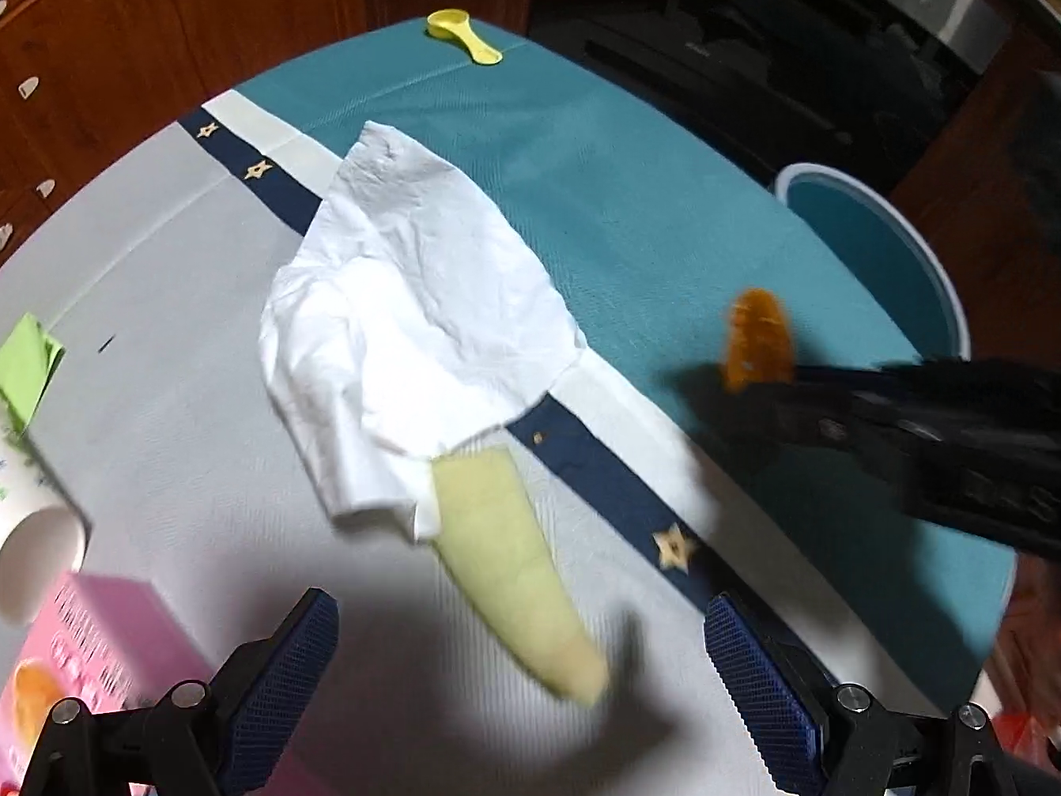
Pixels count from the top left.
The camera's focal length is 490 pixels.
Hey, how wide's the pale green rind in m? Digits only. 0.030
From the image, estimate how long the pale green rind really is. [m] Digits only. 0.085
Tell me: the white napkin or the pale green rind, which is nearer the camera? pale green rind
